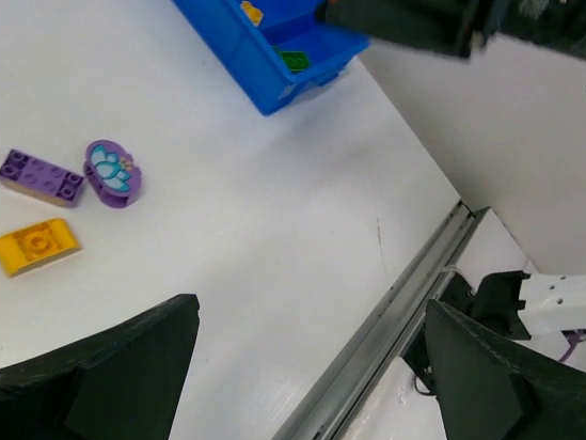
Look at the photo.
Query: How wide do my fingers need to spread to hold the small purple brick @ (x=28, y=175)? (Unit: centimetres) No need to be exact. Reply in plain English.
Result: The small purple brick @ (x=28, y=175) is roughly 3 centimeters across.
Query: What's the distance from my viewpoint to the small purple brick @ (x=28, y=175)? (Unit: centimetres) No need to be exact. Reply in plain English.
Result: Relative to the camera, the small purple brick @ (x=28, y=175) sits at a depth of 38 centimeters.
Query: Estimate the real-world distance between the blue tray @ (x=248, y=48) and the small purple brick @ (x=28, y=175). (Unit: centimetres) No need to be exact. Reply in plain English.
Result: The straight-line distance between the blue tray @ (x=248, y=48) and the small purple brick @ (x=28, y=175) is 29 centimeters.
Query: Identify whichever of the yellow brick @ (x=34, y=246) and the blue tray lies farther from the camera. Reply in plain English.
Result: Of the yellow brick @ (x=34, y=246) and the blue tray, the one farther from the camera is the blue tray.
